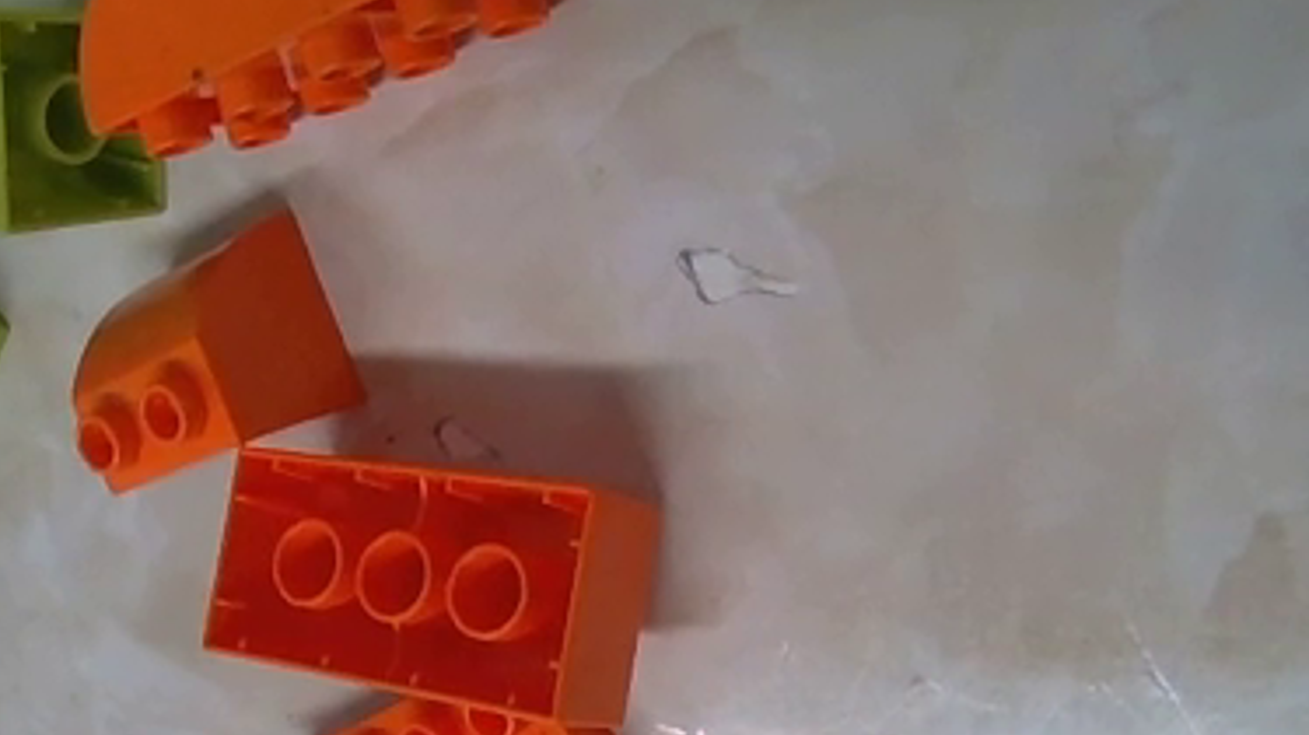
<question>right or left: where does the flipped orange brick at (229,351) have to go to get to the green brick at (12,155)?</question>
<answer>Left.</answer>
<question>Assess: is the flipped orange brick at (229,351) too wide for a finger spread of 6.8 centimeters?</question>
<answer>No.</answer>
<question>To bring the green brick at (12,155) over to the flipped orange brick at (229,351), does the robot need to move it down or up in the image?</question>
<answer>Down.</answer>
